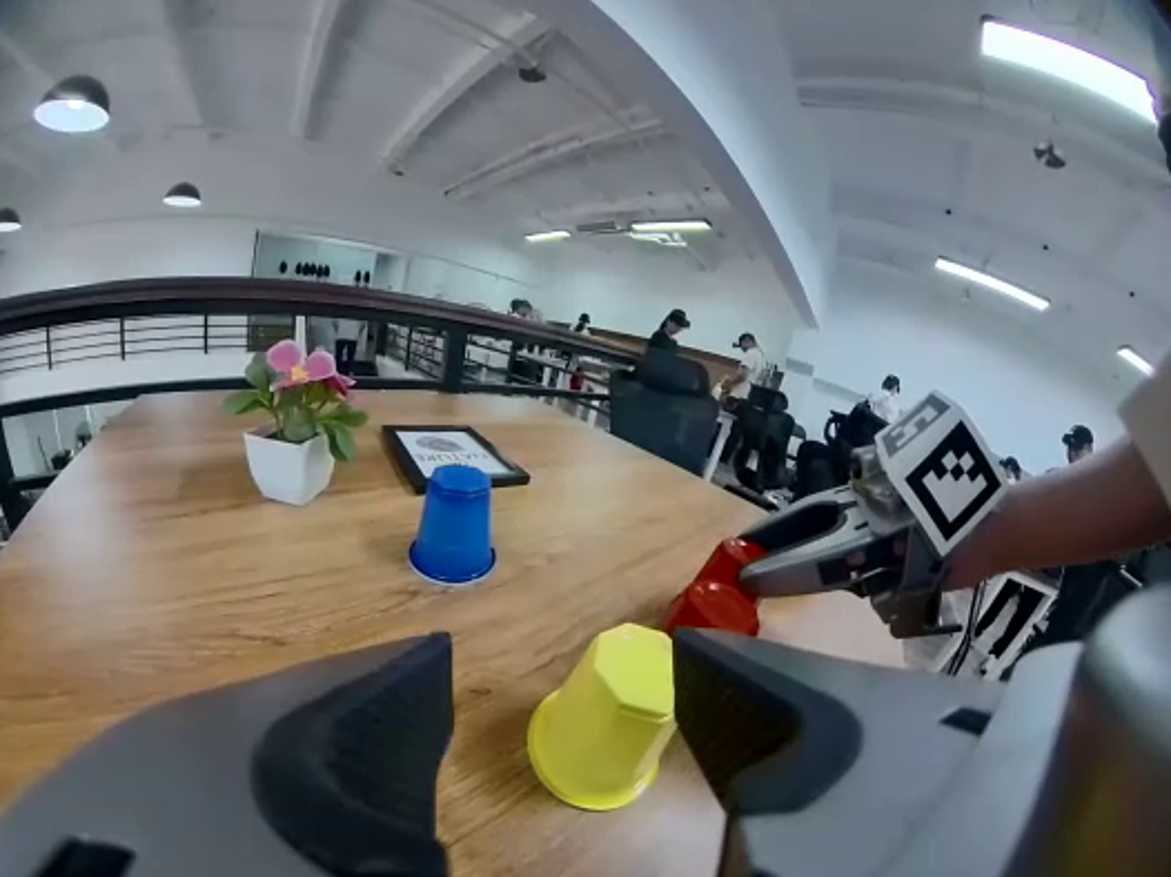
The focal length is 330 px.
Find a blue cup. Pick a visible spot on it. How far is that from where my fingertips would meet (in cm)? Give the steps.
Where the fingertips would meet: pixel (583, 626), depth ≈ 11.0 cm
Blue cup: pixel (450, 548), depth ≈ 24.1 cm
Ahead = object depth - fingertip depth = 24.1 - 11.0 = 13.1 cm
Right of the fingertips ≈ -9.0 cm
Down from the fingertips ≈ 0.4 cm
Distance = √(ahead² + right² + down²) = √(13.1² + (-9.0)² + 0.4²) = 15.9 cm
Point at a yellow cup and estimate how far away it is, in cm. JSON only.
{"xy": [597, 735], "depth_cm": 11.6}
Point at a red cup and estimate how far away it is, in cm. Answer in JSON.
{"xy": [711, 604], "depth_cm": 17.3}
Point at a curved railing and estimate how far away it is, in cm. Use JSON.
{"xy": [444, 328], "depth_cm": 85.5}
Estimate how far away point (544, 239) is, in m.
5.20
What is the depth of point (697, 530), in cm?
43.7
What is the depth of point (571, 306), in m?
5.51
